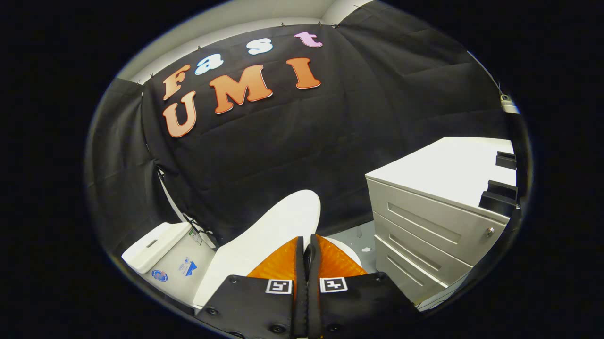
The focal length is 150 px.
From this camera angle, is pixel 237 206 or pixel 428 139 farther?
pixel 237 206

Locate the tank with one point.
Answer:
[155, 247]

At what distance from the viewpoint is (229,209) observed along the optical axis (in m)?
1.071

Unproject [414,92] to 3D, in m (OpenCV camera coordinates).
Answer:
(0.746, -0.630, 0.690)

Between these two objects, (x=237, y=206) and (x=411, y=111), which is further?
(x=237, y=206)

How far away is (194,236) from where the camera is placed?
0.447 meters

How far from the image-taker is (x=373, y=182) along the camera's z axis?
363 millimetres

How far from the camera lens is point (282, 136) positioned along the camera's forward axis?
933mm

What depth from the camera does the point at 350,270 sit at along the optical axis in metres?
0.076

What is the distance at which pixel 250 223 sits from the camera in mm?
1112

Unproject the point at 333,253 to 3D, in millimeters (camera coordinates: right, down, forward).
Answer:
(22, 75, 104)

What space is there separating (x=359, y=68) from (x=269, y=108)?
0.774 meters

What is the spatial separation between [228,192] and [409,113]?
1.496 meters

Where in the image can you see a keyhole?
(490, 231)

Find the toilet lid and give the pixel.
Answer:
(274, 230)

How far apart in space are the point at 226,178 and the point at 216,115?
530mm

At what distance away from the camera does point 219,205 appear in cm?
105.9

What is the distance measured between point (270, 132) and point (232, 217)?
0.839 meters

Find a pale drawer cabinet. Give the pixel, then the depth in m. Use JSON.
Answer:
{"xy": [425, 226], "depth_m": 0.195}

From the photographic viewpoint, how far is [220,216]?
1082 mm
